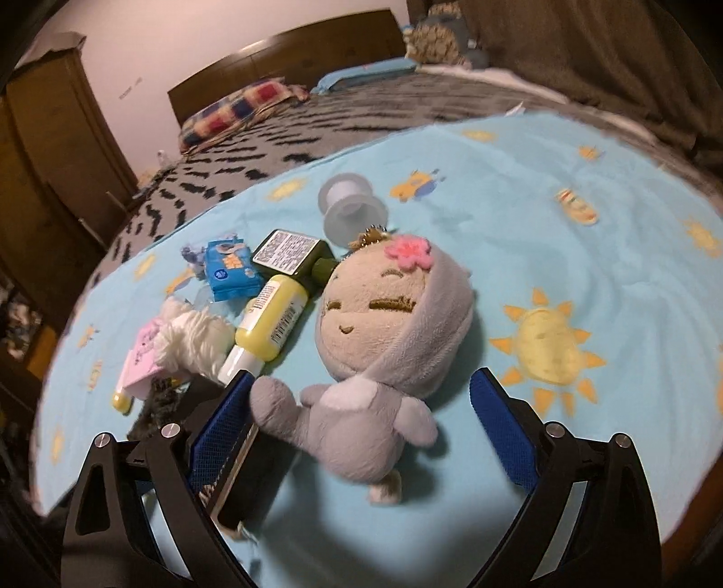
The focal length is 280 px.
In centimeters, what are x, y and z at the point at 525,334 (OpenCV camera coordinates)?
(8.3, 1.8, 12.2)

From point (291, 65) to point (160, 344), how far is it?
1.74 metres

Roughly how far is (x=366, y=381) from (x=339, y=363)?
1.7 centimetres

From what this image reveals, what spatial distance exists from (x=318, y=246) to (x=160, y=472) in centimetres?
16.9

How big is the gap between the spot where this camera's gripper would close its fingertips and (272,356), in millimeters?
65

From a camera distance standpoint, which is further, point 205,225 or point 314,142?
point 314,142

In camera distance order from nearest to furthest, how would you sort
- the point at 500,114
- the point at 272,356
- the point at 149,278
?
1. the point at 272,356
2. the point at 149,278
3. the point at 500,114

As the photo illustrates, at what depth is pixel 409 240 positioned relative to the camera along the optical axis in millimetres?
114

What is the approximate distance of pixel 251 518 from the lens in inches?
4.00

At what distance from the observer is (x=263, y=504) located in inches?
4.17

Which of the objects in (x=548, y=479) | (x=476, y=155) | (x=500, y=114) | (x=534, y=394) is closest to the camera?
(x=548, y=479)

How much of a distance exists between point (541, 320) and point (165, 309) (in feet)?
0.81

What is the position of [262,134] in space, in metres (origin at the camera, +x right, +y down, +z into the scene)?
(-0.343, -0.577, 0.813)

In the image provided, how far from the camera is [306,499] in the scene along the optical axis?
10.4 cm

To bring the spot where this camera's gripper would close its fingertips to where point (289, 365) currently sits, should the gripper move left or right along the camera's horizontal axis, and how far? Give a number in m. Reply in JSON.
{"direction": "left", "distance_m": 0.044}

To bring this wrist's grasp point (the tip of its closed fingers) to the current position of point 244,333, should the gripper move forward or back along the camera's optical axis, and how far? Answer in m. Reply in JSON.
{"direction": "forward", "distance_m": 0.029}

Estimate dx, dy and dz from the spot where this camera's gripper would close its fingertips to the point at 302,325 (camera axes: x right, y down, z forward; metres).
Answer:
(-0.039, -0.019, 0.050)

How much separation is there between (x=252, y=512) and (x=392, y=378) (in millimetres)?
105

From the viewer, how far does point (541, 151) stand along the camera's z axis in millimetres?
264

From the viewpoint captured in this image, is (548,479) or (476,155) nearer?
(548,479)

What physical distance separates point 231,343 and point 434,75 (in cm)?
137.6

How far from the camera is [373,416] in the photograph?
88 mm

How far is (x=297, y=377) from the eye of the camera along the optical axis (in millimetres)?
154

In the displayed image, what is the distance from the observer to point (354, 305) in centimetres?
11.1

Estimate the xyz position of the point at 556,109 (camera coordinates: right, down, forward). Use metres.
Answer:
(0.443, -0.428, 0.400)

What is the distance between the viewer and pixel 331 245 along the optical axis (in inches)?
8.90
